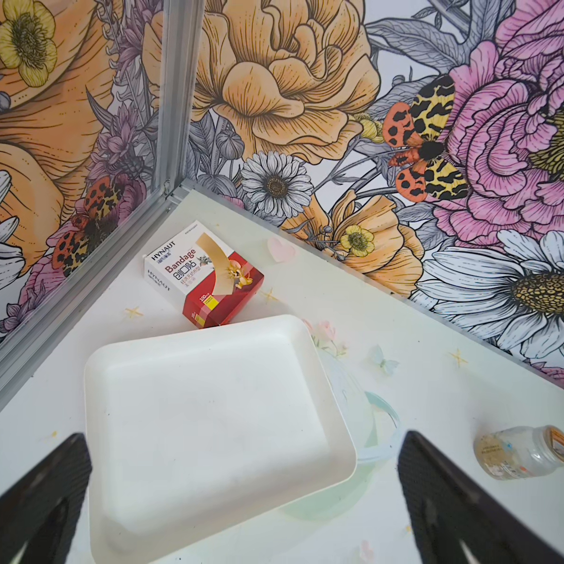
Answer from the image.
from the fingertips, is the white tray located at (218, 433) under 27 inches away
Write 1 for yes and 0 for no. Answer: 1
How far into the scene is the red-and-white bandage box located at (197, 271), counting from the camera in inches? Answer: 16.7 inches
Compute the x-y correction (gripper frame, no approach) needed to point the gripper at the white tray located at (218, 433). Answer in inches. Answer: Left: 1.3 inches, down: 8.9 inches
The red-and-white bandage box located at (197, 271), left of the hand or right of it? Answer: Left
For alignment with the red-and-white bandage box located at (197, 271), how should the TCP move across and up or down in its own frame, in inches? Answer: Left: 2.7 inches, down: 4.0 inches
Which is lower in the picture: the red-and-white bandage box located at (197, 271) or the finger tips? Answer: The finger tips
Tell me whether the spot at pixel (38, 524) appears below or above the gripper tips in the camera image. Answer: Below
